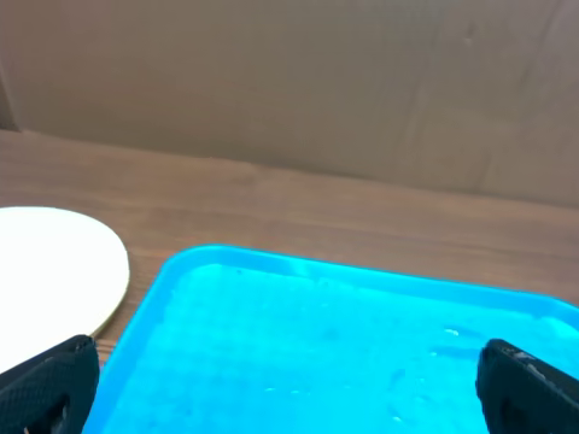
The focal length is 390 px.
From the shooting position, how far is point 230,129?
601 mm

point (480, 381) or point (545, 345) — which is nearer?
point (480, 381)

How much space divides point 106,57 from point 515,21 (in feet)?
1.825

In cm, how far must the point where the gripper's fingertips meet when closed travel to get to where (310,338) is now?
23.2

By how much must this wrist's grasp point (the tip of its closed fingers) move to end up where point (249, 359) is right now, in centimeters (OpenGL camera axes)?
(-2.9, -7.2, -19.6)

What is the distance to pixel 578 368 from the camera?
325mm

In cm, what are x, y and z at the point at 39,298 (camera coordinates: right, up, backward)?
(-20.4, -6.6, -31.5)

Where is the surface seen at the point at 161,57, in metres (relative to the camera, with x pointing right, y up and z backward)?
(-0.183, 0.227, -0.554)

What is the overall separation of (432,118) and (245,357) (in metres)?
0.443

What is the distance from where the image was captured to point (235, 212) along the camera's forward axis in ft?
1.561

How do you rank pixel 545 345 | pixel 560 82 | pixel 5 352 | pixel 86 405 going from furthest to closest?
pixel 560 82, pixel 545 345, pixel 5 352, pixel 86 405

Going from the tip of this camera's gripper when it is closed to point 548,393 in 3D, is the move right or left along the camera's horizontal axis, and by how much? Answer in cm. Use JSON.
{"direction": "right", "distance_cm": 4.8}

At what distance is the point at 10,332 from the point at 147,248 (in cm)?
13.6

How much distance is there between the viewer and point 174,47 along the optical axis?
54.5 centimetres

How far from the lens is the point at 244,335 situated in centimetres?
31.0

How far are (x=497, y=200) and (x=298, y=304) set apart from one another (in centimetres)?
42.5

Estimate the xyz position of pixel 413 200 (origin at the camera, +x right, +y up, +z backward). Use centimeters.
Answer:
(18.0, 2.4, -57.1)

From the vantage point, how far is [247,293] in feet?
1.160

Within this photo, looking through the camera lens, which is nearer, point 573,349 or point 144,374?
point 144,374

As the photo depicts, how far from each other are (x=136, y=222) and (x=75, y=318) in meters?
0.149

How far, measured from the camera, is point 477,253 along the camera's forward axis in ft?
1.531

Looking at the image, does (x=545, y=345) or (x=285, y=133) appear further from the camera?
(x=285, y=133)

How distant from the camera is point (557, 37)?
50.6 centimetres

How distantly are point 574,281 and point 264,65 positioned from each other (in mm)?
471

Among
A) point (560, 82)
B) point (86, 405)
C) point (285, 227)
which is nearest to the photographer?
point (86, 405)

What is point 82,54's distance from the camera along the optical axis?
0.562 m

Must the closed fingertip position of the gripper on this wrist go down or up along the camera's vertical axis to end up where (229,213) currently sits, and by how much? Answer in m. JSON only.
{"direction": "up", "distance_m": 0.038}
